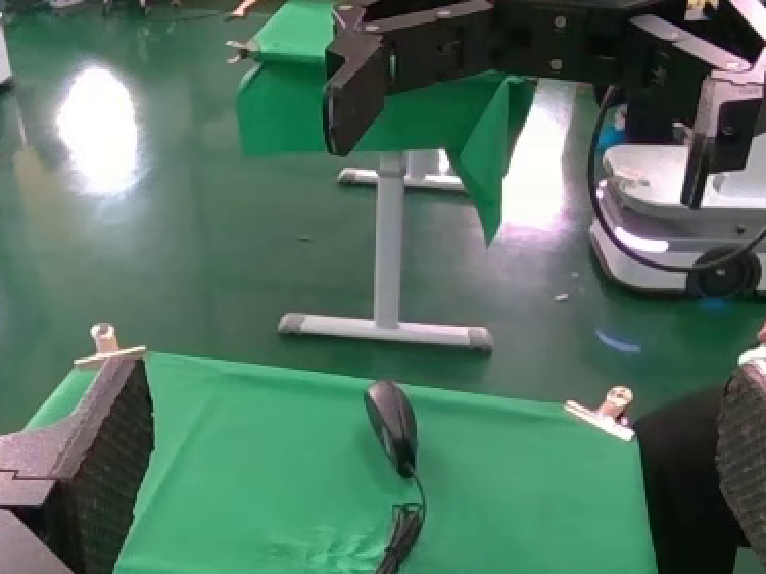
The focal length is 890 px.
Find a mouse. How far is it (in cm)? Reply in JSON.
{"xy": [389, 403], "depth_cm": 83.1}
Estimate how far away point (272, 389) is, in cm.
89.8
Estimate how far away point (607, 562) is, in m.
0.739
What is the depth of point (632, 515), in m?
0.785
